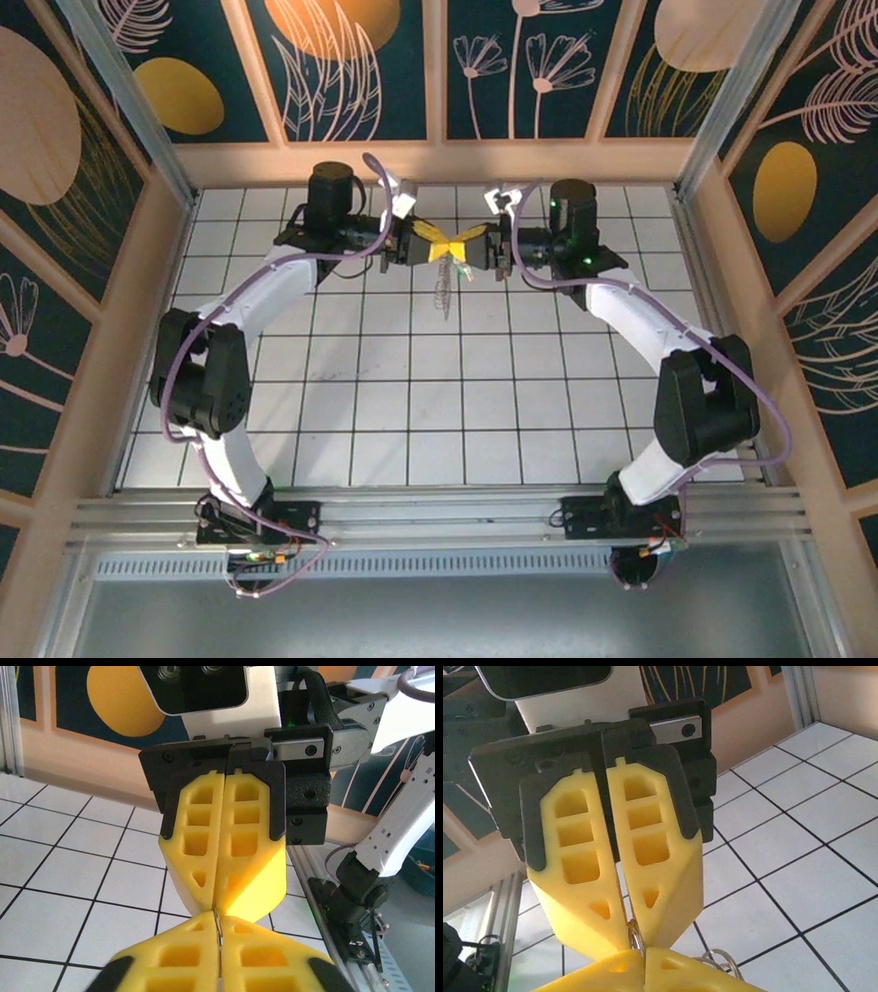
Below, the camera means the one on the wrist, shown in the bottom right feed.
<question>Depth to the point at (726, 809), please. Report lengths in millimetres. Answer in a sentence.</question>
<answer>The estimated depth of the point at (726, 809) from the camera is 632mm.</answer>
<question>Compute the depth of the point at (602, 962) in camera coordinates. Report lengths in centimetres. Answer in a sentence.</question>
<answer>The depth of the point at (602, 962) is 8.0cm.</answer>
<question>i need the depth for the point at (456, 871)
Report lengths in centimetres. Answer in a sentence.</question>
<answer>From where the picture was taken, the point at (456, 871) is about 74.4cm away.</answer>
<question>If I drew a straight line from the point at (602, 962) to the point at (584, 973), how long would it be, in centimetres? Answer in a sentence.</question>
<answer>As the crow flies, the point at (602, 962) to the point at (584, 973) is 0.7cm.</answer>
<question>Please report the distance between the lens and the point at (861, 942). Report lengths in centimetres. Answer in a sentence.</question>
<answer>The depth of the point at (861, 942) is 35.7cm.</answer>
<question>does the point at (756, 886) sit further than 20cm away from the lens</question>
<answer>yep</answer>
